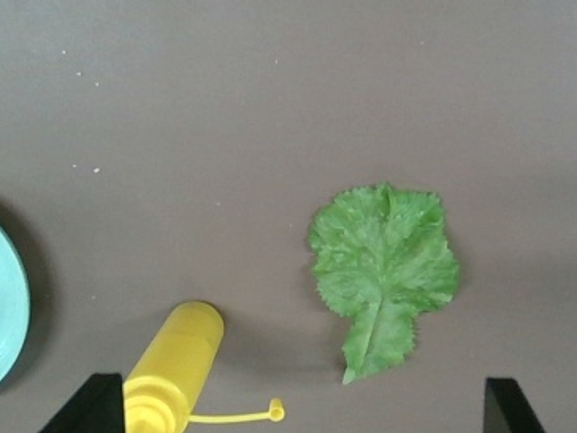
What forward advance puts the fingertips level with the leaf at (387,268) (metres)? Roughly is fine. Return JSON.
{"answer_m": 0.33}
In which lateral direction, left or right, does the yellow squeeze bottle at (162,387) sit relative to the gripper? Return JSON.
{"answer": "left"}
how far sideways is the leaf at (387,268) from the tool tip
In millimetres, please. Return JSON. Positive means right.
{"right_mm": 43}
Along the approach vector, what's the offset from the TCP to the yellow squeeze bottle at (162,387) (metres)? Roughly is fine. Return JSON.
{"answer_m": 0.20}
